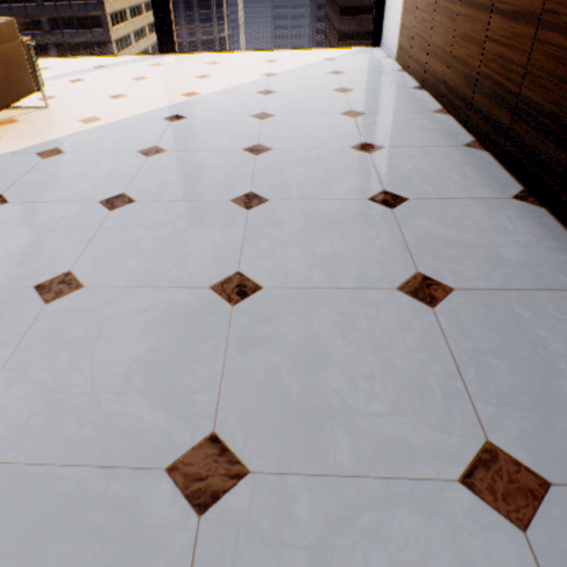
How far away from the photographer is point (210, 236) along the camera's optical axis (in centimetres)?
208

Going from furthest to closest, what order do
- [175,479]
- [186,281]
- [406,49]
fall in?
1. [406,49]
2. [186,281]
3. [175,479]

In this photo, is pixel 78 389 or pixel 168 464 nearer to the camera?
pixel 168 464

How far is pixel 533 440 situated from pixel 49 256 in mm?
1958

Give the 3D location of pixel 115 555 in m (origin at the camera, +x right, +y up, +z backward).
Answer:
(-0.39, -0.61, -1.05)

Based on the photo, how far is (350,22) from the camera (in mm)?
53499

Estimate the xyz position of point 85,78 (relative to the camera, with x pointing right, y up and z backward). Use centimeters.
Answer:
(-236, 245, -479)

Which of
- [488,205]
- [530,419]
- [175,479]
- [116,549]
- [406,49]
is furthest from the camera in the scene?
[406,49]

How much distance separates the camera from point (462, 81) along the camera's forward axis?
313 centimetres

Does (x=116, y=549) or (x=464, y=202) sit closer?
(x=116, y=549)

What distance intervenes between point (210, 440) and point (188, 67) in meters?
5.06

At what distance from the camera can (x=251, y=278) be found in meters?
1.83

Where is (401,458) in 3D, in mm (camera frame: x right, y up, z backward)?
(306, -452, -1241)

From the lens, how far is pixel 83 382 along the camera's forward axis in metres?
1.42

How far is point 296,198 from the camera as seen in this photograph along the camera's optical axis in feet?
7.80

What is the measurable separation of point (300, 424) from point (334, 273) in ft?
2.37

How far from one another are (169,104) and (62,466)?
136 inches

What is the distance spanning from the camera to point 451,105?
3360 millimetres

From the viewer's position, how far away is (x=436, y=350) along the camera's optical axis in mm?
1529

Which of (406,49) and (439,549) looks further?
(406,49)

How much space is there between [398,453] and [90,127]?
3.35 metres

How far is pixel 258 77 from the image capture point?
4.62 m

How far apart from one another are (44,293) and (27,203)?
0.92 metres
